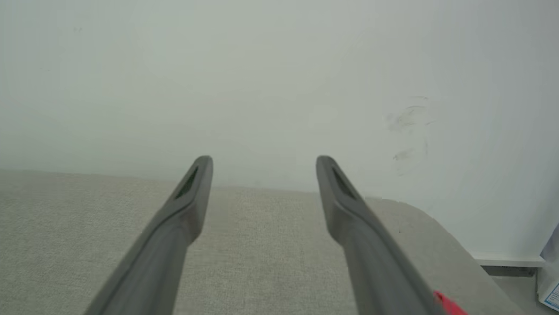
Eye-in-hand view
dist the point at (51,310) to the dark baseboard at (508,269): 107.2 cm
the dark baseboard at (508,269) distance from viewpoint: 79.8 cm
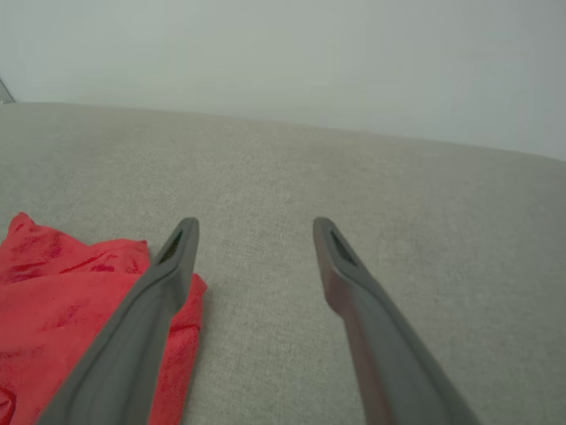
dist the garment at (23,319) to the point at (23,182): 23.2 cm
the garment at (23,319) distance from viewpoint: 17.8 cm
